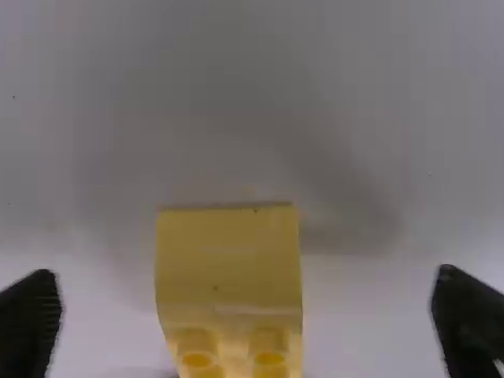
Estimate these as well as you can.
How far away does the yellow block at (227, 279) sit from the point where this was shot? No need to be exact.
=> 3 inches
